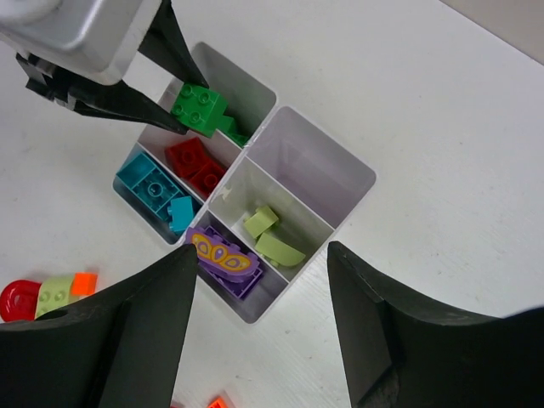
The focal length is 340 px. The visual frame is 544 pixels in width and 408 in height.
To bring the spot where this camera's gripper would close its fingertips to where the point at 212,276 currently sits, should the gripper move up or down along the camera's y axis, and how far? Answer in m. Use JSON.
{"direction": "down", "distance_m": 0.042}

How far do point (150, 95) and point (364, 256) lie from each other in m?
0.328

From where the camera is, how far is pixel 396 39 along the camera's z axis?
439 mm

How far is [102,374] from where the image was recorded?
68 millimetres

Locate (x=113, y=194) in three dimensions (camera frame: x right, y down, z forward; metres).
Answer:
(-0.186, -0.014, 0.388)

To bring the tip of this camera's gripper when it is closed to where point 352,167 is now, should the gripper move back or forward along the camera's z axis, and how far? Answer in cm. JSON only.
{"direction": "forward", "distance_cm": 10.9}

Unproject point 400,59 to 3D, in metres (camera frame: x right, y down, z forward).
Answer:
(0.164, -0.190, 0.430)

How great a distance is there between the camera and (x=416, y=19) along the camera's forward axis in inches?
17.63

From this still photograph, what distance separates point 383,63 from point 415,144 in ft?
0.393

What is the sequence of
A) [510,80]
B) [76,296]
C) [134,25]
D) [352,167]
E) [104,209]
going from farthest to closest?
[510,80], [104,209], [76,296], [352,167], [134,25]

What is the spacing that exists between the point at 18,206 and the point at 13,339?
1.420 feet

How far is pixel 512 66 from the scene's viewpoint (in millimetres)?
419

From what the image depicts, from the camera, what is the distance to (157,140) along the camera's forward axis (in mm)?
326

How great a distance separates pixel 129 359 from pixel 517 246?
40.0 cm

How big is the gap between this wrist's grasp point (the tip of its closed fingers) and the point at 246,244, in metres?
0.125

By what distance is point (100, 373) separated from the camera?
0.221 feet

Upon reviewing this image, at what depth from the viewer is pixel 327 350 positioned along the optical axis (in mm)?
329

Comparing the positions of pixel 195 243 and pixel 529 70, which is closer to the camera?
pixel 195 243

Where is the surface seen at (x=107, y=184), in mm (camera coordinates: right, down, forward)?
(-195, -26, 392)

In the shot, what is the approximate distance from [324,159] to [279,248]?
99 mm

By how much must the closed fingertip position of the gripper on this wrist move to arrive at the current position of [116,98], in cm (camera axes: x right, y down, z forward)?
(-8.1, -7.8, 3.3)

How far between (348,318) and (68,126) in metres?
0.443

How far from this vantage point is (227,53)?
44.4 cm

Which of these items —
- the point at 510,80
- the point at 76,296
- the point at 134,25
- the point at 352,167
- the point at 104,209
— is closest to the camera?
the point at 134,25

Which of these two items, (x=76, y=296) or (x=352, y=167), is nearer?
(x=352, y=167)

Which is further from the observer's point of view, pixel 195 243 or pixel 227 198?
pixel 227 198

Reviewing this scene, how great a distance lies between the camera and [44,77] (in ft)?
0.606
